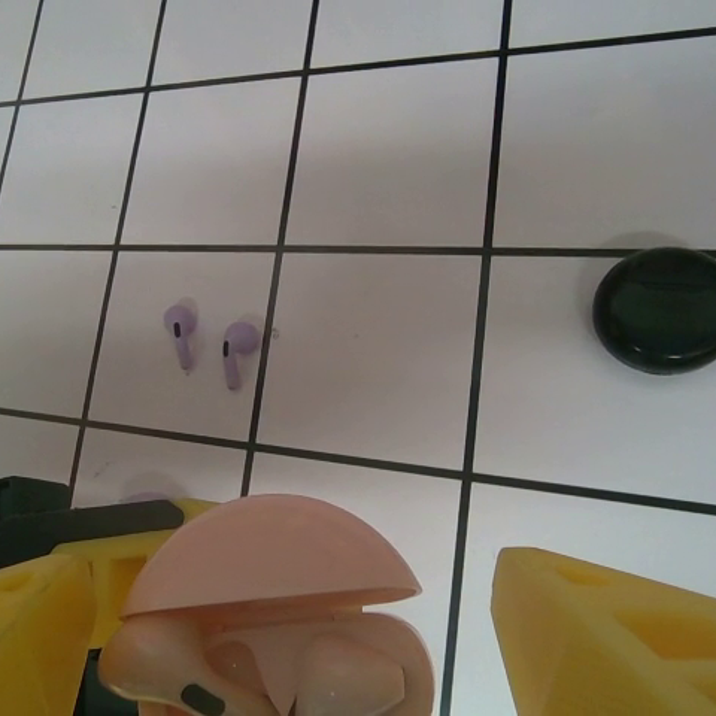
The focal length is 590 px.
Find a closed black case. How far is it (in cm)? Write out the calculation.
Pixel: (670, 309)
Edge pixels: (669, 248), (669, 373)
Span in pixels = 373 - 248 = 125 px
Actual span ~ 4.8 cm
Distance from the camera = focal length * actual span / span in pixels = 590 * 4.8 / 125 = 22.7 cm
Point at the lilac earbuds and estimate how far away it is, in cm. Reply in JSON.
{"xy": [240, 339], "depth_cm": 28.9}
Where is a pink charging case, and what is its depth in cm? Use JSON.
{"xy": [272, 573], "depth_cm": 8.8}
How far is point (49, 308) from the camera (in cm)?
34.3
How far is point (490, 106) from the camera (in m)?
0.277
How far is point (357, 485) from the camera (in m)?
0.264
